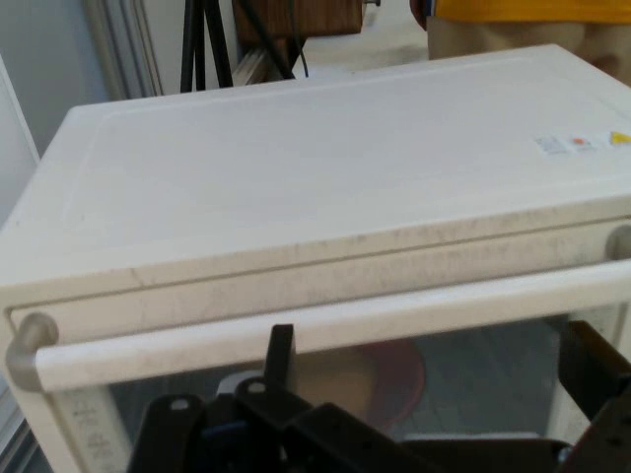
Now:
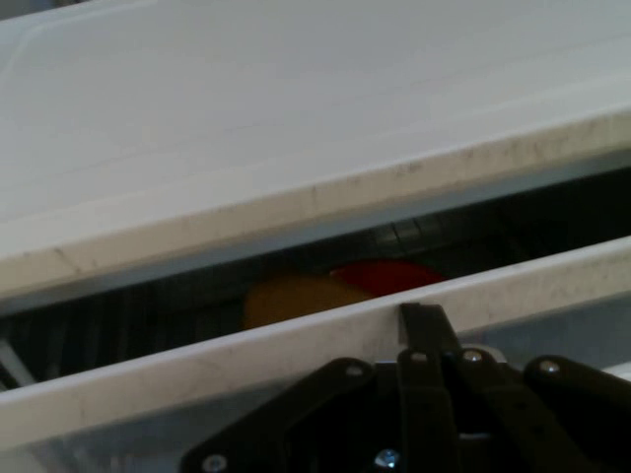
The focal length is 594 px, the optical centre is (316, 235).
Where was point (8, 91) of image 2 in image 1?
[93, 161]
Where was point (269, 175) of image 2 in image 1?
[269, 235]
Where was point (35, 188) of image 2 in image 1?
[116, 231]
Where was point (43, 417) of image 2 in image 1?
[120, 365]
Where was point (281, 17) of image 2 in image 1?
[291, 126]
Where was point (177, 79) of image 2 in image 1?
[214, 165]
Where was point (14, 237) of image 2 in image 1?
[104, 260]
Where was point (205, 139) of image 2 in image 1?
[230, 208]
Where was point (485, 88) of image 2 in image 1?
[415, 192]
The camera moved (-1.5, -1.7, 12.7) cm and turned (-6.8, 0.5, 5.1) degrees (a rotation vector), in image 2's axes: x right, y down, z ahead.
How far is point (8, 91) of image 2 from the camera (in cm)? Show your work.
In image 1: (93, 161)
Lens distortion: small
Corrected for the turn = (93, 161) rotated by (6.8, -0.5, -5.1) degrees = (73, 109)
Disparity in x = 73 - 8 = 65 px
Pixels from centre = 73 - 316 = -243 px
Depth = (focal length * move right - pixels from centre * move ahead) / disparity = (594 * (-1.5) - (-243) * 12.7) / 65 = (-891 - (-3086.1)) / 65 = 2195.1 / 65 = 33.8 cm
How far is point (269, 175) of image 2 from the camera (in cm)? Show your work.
In image 1: (269, 235)
Lens distortion: small
Corrected for the turn = (269, 235) rotated by (6.8, -0.5, -5.1) degrees = (260, 169)
Disparity in x = 260 - 269 = -9 px, too small to triangulate
Depth: about 22.9 cm
